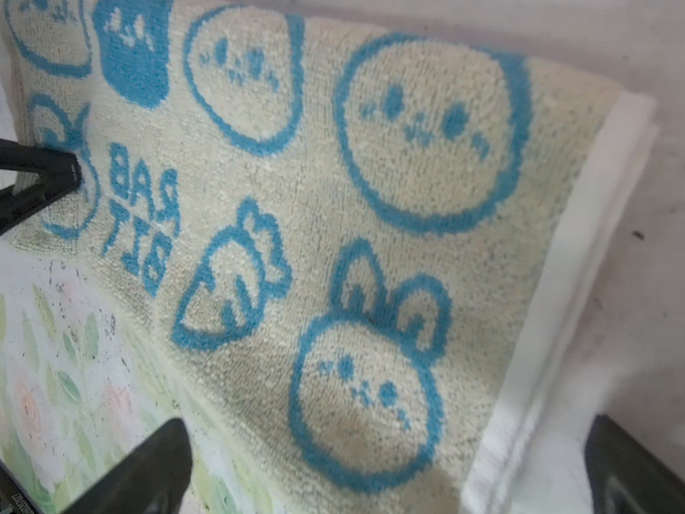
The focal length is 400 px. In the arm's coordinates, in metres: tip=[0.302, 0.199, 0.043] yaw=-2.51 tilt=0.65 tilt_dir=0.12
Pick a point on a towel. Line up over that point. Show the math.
Towel: at (344, 210)
Going straight down, the gripper lands at: (414, 406)
Error right in the image: about -0.022 m
Error up in the image: about 0.048 m
Image right, in the arm's axes = (cos(yaw), sin(yaw)) = (cos(-2.51), sin(-2.51)) = (-0.807, -0.590)
Image up, in the arm's axes = (-sin(yaw), cos(yaw)) = (0.590, -0.807)
Move = error right * image right + error up * image up = -0.022 * (-0.807, -0.590) + 0.048 * (0.590, -0.807) = (0.046, -0.026) m
Goal = tip + move = (0.302, 0.199) + (0.046, -0.026) = (0.348, 0.173) m
Length of the move = sqrt(0.046^2 + (-0.026)^2) = 0.053 m
Already lined up (within 0.02 m)? 0.053 >= 0.02, so no
